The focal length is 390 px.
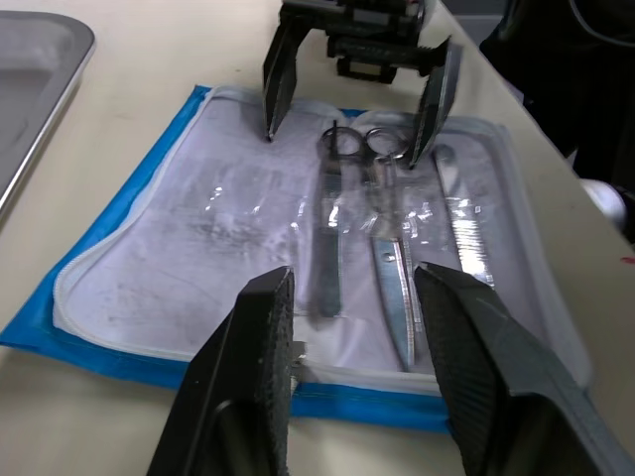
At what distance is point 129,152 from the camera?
193mm

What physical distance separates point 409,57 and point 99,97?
0.590 ft

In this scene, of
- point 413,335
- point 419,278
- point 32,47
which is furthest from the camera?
point 32,47

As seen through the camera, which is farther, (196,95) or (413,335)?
(196,95)

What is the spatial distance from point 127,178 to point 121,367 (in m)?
0.10

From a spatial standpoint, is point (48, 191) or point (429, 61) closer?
point (48, 191)

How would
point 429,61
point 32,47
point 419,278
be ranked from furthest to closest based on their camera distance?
point 32,47, point 429,61, point 419,278

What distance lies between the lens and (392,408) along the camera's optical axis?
0.12 meters

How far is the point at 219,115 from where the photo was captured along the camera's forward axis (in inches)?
8.10

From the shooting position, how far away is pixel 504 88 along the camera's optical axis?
0.831 ft

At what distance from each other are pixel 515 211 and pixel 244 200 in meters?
0.12

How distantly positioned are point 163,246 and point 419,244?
0.10m

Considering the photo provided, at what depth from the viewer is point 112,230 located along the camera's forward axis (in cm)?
15.2

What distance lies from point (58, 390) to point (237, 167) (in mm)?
109

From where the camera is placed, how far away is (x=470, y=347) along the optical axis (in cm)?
6.7

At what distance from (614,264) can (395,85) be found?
0.15 metres

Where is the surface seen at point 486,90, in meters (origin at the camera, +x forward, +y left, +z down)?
(0.250, -0.108, -0.094)

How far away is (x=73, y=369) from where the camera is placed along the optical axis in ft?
0.40

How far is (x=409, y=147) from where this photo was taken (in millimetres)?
198

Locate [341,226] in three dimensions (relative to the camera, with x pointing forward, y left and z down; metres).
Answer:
(0.163, -0.010, -0.004)

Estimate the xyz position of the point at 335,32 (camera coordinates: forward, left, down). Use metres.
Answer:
(0.209, -0.010, -0.110)

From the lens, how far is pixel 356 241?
159 millimetres

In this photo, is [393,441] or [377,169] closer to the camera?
[393,441]
